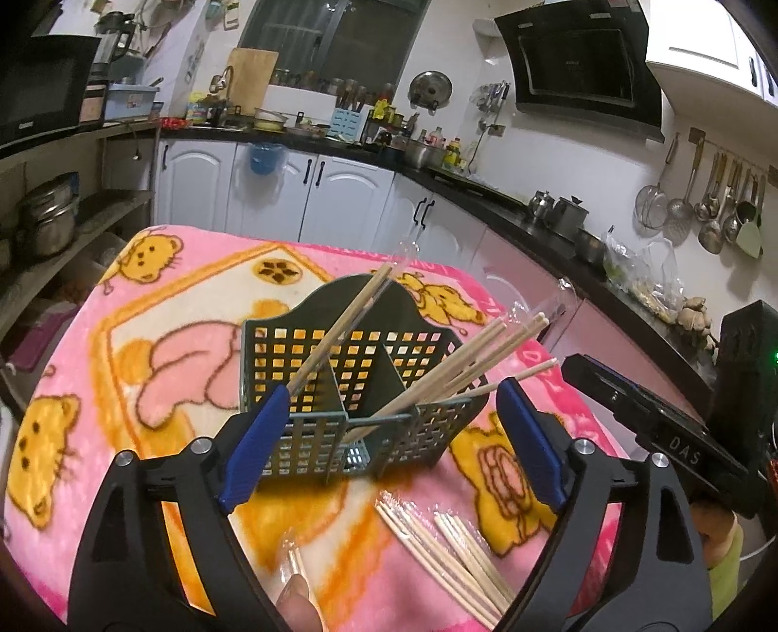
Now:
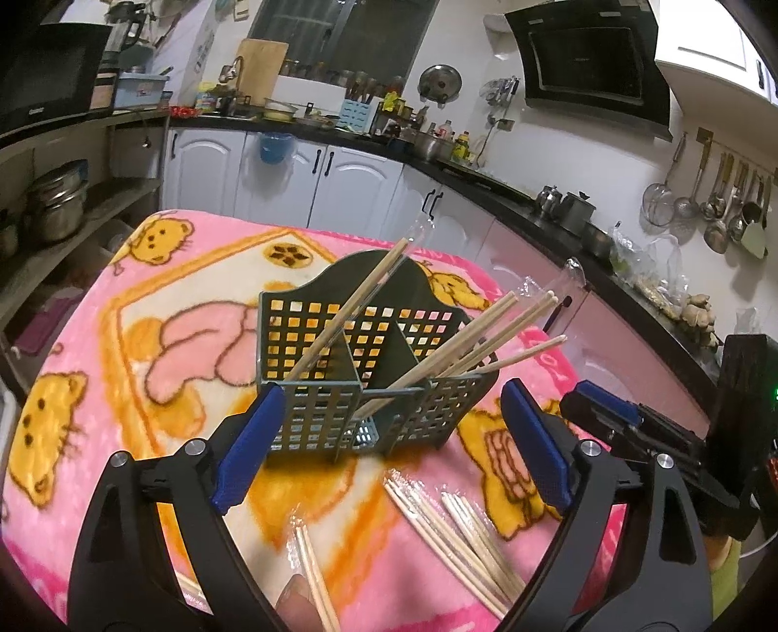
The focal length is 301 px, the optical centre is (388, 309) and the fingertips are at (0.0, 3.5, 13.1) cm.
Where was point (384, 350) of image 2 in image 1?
[372, 373]
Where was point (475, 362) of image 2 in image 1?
[465, 384]
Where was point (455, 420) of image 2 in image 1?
[446, 440]
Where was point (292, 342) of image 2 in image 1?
[279, 368]
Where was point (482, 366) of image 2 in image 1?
[471, 389]
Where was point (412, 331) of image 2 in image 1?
[400, 353]
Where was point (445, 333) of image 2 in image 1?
[434, 355]
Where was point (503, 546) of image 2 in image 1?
[497, 563]
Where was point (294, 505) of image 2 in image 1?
[286, 529]
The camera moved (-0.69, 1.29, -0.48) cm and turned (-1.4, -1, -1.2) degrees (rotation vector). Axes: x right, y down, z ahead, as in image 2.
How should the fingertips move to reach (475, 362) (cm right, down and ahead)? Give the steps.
Match in image 1: (465, 384)
Lens distortion: too large to triangulate
Estimated depth ≈ 22.4 cm
Right of the camera ≈ 6.8 cm
Down from the camera ≈ 4.1 cm
Offset = (right, down, depth) − fingertips = (6.8, 4.1, 22.4) − (0.0, 3.5, 13.1) = (6.8, 0.6, 9.3) cm
Would closing now pinch that exact spot? no
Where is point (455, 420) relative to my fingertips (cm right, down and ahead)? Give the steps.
Match in image 1: (446, 440)
Lens distortion: too large to triangulate
Estimated depth ≈ 25.3 cm
Right of the camera ≈ 6.0 cm
Down from the camera ≈ 10.0 cm
Offset = (right, down, depth) − fingertips = (6.0, 10.0, 25.3) − (0.0, 3.5, 13.1) = (6.0, 6.5, 12.2) cm
Would closing now pinch that exact spot? no
